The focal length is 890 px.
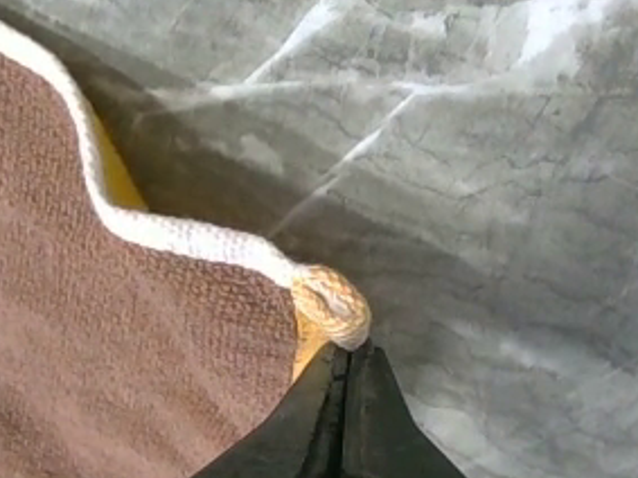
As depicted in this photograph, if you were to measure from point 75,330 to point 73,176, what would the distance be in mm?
42

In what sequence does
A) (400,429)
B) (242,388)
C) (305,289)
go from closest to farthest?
(400,429) < (305,289) < (242,388)

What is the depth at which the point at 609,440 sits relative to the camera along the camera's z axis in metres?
0.163

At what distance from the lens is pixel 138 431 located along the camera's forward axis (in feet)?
0.690

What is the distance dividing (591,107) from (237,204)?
0.224 ft

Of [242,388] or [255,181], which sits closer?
[255,181]

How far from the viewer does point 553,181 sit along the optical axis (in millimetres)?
137

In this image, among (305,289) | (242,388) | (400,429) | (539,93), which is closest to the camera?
(400,429)

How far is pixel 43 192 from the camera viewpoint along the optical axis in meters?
0.181

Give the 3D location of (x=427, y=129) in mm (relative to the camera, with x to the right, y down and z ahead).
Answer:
(17, -17, 142)

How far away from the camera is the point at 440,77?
5.33 inches

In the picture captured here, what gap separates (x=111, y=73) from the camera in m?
0.161

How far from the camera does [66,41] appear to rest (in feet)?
0.528

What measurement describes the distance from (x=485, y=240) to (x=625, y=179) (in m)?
0.026

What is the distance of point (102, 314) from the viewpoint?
193 mm

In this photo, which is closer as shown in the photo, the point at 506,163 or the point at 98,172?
the point at 506,163

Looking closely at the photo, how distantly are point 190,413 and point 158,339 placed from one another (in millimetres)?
20

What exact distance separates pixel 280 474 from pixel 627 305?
0.079m

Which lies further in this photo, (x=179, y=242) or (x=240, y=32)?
(x=179, y=242)

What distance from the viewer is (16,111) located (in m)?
0.172

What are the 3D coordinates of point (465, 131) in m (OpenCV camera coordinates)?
(0.023, -0.017, 0.139)

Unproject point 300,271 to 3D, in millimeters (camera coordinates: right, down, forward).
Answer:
(-3, 6, 152)
